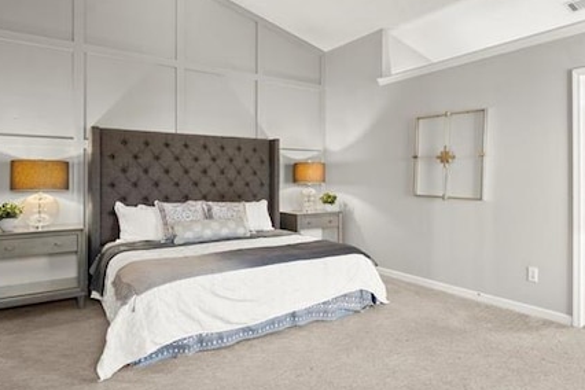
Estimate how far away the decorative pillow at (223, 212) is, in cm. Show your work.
Endpoints: (206, 210), (245, 211)
Real size ≈ 38.4 cm
Apparent size = √((245 − 206)² + (211 − 210)²) = 39 px
Focal length ≈ 440 px
Distance from the camera = focal length × real size / apparent size = 440 × 38.4 / 39 = 433.2 cm
